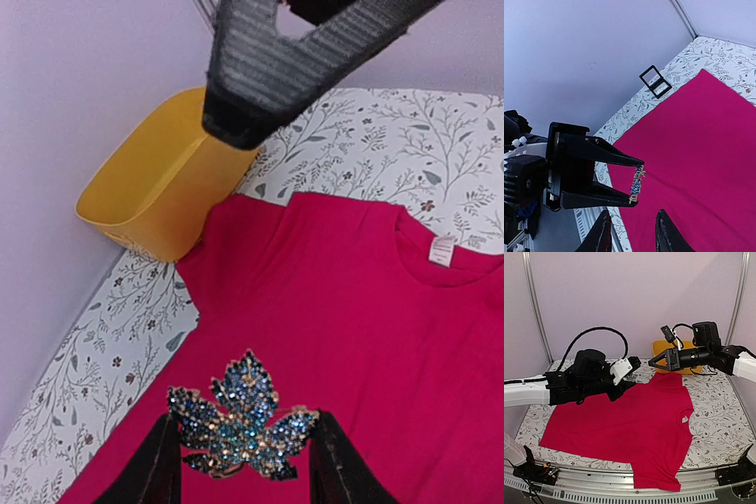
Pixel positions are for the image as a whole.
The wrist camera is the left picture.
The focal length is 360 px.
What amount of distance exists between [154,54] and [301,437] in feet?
2.257

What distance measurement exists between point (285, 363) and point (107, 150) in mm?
453

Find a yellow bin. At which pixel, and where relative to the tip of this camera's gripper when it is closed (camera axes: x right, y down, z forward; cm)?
(157, 173), offset (-17.4, -19.7, 55.2)

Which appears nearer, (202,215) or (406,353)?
(406,353)

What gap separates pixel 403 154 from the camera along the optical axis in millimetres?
462

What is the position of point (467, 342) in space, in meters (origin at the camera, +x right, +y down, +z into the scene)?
(0.202, 0.086, 0.289)

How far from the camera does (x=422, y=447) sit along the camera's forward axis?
0.838 ft

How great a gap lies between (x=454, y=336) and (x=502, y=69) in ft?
1.522

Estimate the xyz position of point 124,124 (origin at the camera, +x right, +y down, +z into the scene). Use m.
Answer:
(-0.225, -0.226, 0.579)

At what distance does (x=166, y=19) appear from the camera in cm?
58.8

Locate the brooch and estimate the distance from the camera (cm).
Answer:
[242,418], 9.0 cm

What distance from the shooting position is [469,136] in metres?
0.428

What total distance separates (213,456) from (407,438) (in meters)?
0.254

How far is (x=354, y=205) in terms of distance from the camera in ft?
1.427

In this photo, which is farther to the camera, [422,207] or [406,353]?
[422,207]

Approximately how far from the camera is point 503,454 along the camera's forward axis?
0.218 m

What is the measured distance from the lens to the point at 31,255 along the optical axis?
0.490m

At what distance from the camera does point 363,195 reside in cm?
45.0

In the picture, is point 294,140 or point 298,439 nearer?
point 298,439
